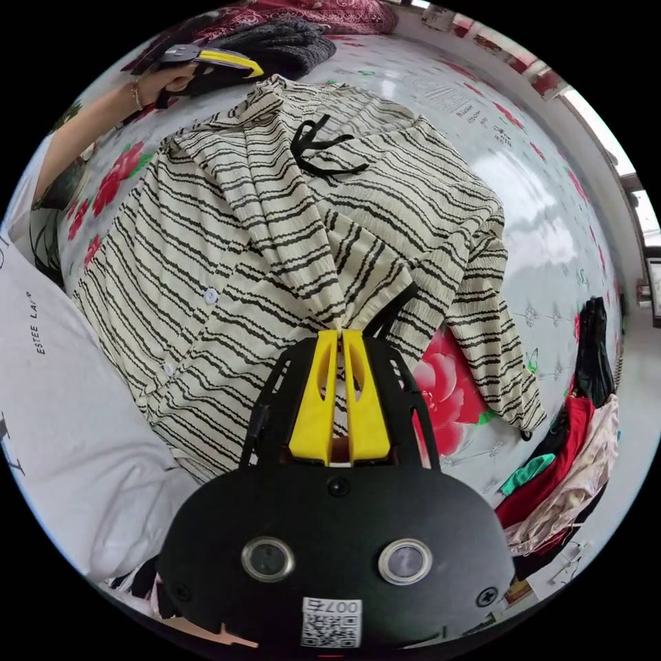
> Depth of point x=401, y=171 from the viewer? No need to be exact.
Close to 16 centimeters.
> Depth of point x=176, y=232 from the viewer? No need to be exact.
Close to 17 centimeters.
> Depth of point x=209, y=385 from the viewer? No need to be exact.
Close to 18 centimeters.
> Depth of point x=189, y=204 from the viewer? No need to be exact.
Close to 16 centimeters.
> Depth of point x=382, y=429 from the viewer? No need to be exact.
Close to 6 centimeters.
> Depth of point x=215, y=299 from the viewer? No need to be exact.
Close to 18 centimeters.
